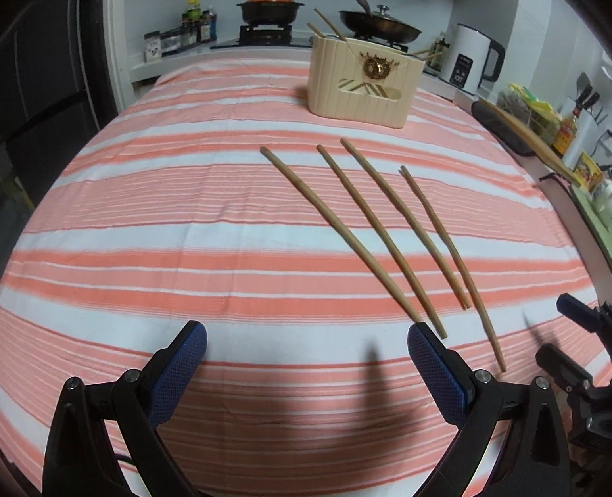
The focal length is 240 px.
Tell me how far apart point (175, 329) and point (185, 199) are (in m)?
0.119

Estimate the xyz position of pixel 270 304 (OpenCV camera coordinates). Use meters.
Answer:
(-0.022, 0.035, 0.151)

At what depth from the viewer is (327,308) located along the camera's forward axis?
0.153m

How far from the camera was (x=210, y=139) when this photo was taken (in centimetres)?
26.2

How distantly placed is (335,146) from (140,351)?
0.914ft

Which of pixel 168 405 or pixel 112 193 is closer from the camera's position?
pixel 168 405

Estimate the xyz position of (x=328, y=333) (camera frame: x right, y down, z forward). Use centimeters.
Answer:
(1.4, 5.2, 14.3)

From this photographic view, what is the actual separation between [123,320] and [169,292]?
41 millimetres

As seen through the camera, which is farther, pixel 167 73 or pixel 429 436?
pixel 167 73

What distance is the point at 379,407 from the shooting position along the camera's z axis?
11.6cm

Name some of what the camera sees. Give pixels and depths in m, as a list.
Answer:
- cream utensil holder (363, 85): 0.286 m

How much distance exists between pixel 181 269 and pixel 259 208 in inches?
3.17

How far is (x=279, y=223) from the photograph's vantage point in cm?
19.2

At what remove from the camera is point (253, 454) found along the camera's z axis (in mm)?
94

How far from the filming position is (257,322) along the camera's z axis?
143 millimetres

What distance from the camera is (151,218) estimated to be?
0.599ft

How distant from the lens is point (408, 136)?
331mm

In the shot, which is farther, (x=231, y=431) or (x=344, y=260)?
(x=344, y=260)
